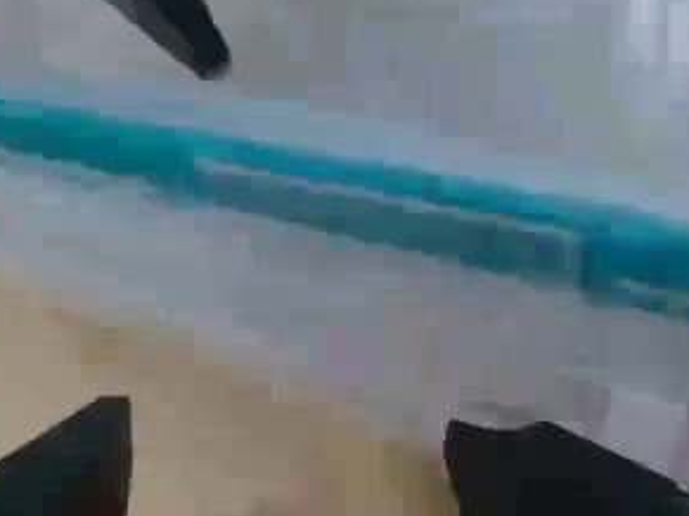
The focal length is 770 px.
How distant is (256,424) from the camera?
15.8 cm

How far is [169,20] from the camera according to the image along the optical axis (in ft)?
0.434

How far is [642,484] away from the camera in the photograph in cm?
8.0

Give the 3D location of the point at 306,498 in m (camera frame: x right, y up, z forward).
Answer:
(-0.007, -0.045, 0.142)

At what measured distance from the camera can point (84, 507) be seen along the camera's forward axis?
0.073 m

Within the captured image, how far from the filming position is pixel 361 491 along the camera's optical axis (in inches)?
5.60

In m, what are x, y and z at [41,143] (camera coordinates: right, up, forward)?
(-0.051, 0.019, 0.125)

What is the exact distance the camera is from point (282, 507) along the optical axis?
0.141 metres

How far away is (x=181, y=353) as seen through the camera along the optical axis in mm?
175

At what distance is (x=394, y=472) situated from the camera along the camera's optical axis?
0.144m

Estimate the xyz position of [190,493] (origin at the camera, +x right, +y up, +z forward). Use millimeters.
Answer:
(-30, -46, 146)

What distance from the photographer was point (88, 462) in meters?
0.075

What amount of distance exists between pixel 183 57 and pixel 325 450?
79 millimetres
